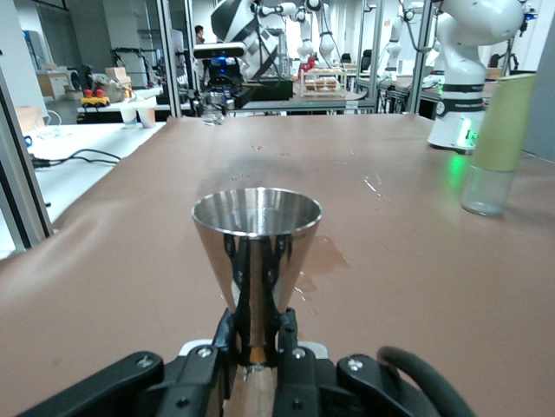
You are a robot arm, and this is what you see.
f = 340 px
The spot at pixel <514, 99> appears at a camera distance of 53 cm.
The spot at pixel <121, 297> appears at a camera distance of 41 cm.
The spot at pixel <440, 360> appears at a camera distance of 32 cm.
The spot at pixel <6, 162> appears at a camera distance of 45 cm.
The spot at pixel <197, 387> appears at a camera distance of 9 cm.
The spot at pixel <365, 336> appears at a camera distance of 35 cm.
